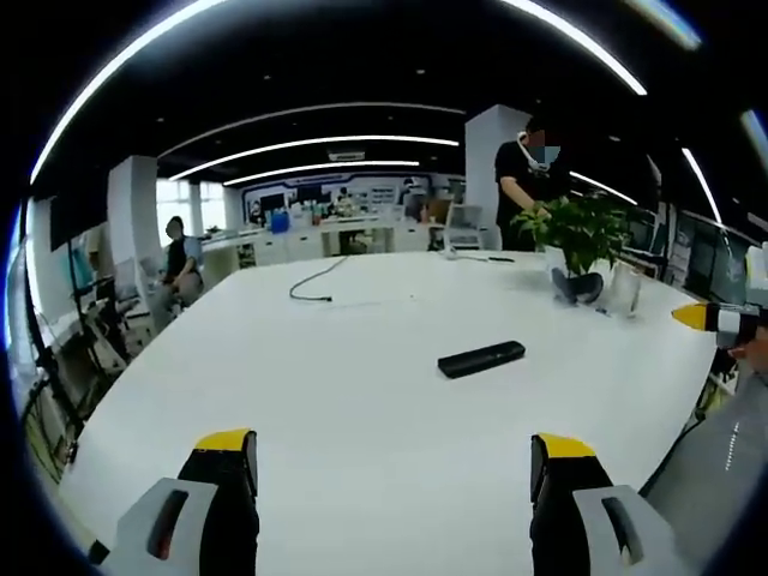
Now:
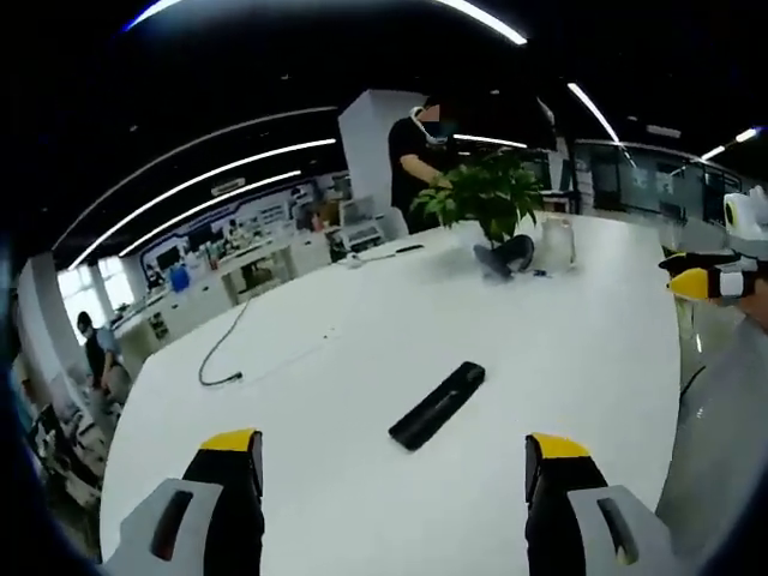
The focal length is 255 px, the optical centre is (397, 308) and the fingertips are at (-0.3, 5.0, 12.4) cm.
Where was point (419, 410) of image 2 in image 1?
[467, 356]
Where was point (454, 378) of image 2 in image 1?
[501, 347]
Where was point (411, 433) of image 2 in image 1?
[455, 368]
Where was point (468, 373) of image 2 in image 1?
[513, 348]
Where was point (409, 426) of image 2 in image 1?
[456, 363]
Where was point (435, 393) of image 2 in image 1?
[483, 349]
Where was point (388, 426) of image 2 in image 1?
[439, 357]
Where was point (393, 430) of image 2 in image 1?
[441, 360]
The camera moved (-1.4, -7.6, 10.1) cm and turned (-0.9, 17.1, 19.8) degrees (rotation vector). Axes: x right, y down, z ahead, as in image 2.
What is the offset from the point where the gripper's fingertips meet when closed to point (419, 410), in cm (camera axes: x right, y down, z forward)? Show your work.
Same point in image 1: (467, 356)
Lens distortion: too large to triangulate
Estimated depth ≈ 28.6 cm
Right of the camera ≈ 2.6 cm
Down from the camera ≈ 12.2 cm
From the fingertips = (right, down, depth) − fingertips = (2.6, 12.2, 28.6) − (-0.3, 5.0, 12.4) = (2.9, 7.2, 16.2) cm
Would the fingertips close on that exact spot? no
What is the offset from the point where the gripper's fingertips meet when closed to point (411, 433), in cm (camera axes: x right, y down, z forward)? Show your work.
Same point in image 1: (455, 368)
Lens distortion: too large to triangulate
Estimated depth ≈ 25.8 cm
Right of the camera ≈ 1.5 cm
Down from the camera ≈ 13.9 cm
From the fingertips = (right, down, depth) − fingertips = (1.5, 13.9, 25.8) − (-0.3, 5.0, 12.4) = (1.8, 8.9, 13.4) cm
Would the fingertips close on that exact spot? no
